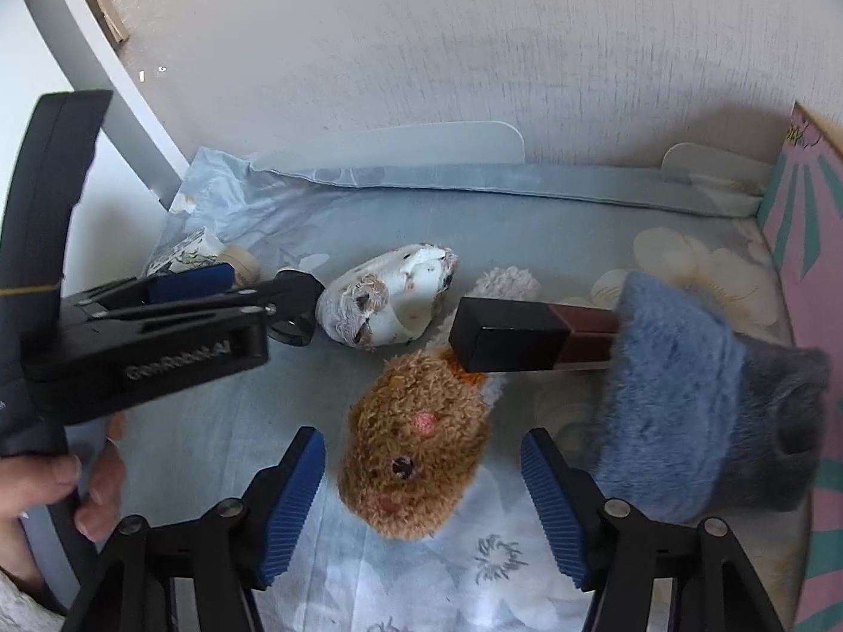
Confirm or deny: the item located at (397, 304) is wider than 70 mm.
No

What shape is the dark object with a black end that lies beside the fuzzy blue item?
a long rectangular block

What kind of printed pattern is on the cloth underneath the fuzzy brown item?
floral

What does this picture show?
Black gripper jaws with blue ridged pads reach toward a fuzzy brown item, a white bundle, a dark rectangular object and a fuzzy blue item on a pale blue floral cloth, while a hand holds another gripper device at the left.

